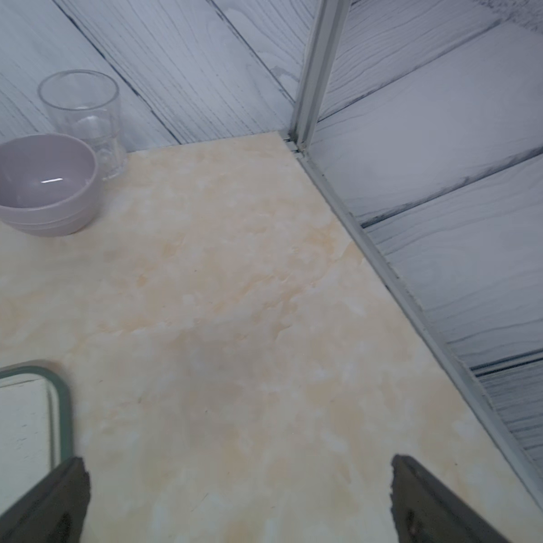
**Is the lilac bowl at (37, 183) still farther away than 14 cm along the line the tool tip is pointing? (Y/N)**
Y.

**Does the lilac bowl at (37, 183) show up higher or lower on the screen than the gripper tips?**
Higher.

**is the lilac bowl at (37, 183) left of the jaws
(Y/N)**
Y.

